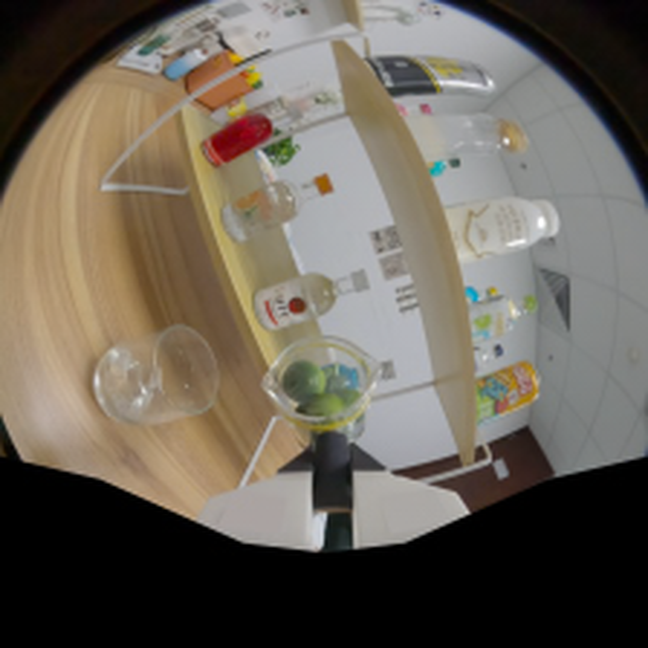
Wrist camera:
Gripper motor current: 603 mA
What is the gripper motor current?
The gripper motor current is 603 mA.
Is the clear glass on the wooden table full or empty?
Empty
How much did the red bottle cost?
The photo doesn't show the red bottle's price, so I can't tell.
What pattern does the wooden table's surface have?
Woodgrain
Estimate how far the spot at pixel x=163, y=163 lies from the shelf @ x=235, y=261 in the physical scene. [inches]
13.1 in.
